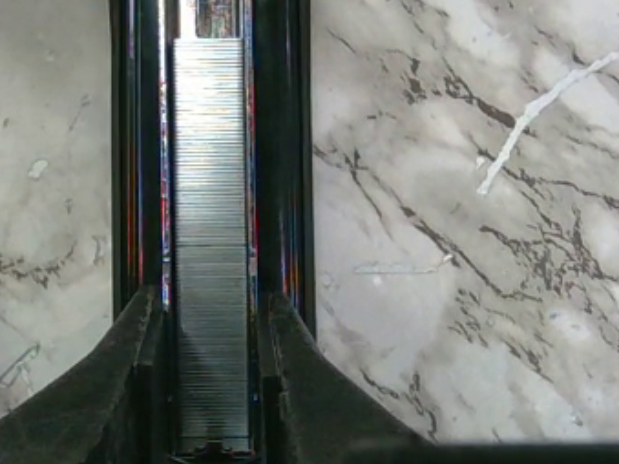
Prompt: Depth estimate for pixel (185, 295), please. (in cm)
Response: 12.9 cm

Prompt: is the camera less than 9 cm away from pixel (2, 50)
(Y/N)
Response: N

Prompt: What's the camera depth reading for pixel (8, 366)? (in cm)
Response: 16.7 cm

